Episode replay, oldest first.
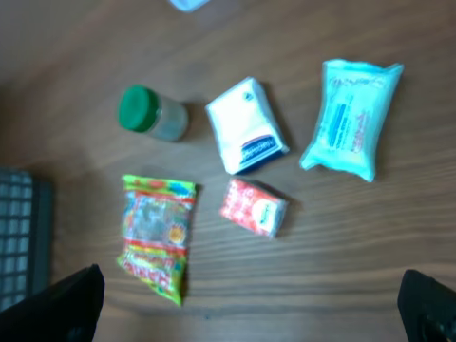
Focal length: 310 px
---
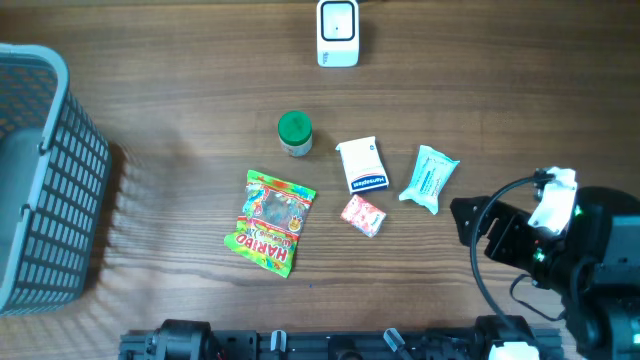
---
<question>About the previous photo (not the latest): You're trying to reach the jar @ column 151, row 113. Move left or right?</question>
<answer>left</answer>
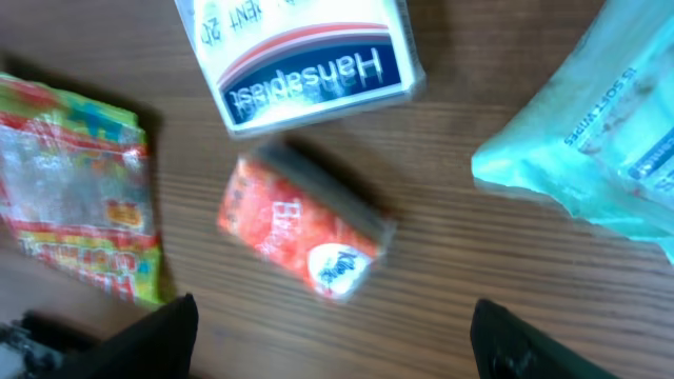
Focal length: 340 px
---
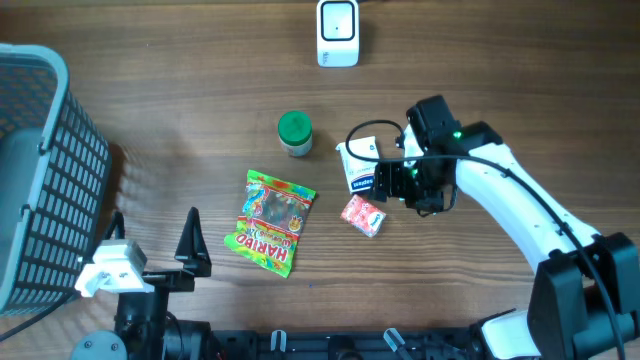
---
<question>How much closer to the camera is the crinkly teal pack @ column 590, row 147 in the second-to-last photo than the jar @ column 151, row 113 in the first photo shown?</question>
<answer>0.33 m</answer>
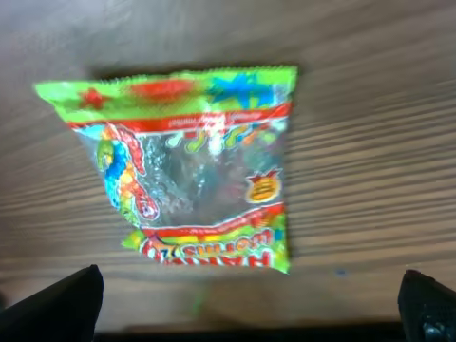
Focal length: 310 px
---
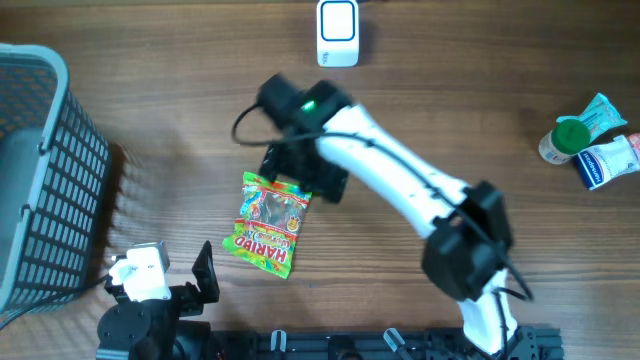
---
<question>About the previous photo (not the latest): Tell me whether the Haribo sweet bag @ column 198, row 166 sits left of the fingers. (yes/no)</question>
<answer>yes</answer>
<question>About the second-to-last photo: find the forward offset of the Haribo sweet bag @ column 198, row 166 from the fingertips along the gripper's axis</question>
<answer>approximately 0.10 m</answer>
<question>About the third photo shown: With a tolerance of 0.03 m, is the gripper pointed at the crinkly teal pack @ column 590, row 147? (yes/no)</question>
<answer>no</answer>
